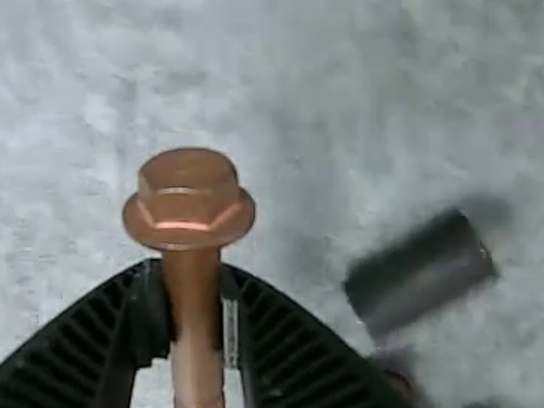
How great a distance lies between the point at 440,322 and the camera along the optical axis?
0.185 m

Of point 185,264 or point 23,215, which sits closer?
point 185,264

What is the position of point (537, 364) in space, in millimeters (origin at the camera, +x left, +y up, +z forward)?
(-72, -44, 197)

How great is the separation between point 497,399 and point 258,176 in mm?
101

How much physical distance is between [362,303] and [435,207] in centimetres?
2.9

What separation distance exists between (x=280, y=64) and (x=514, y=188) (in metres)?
0.065

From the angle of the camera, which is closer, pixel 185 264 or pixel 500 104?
pixel 185 264

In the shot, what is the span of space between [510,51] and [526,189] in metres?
0.036

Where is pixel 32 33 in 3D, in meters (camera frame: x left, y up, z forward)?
(0.048, 0.034, 0.132)

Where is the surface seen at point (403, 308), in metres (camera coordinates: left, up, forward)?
(-0.030, -0.024, 0.161)

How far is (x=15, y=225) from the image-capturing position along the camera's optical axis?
0.151 metres

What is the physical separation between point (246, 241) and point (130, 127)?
1.61 inches

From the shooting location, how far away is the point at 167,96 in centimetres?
14.2

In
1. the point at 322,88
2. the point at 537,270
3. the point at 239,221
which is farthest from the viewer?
the point at 537,270

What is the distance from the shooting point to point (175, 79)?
0.461 feet

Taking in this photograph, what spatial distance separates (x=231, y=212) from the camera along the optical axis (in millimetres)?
110

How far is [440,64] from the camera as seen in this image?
0.145m

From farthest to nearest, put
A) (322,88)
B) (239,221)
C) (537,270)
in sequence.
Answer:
(537,270) → (322,88) → (239,221)

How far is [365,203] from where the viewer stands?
0.534 feet

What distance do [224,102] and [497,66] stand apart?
0.190 feet

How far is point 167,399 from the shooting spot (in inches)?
7.25

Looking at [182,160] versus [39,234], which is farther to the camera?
[39,234]

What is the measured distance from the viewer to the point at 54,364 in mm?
96
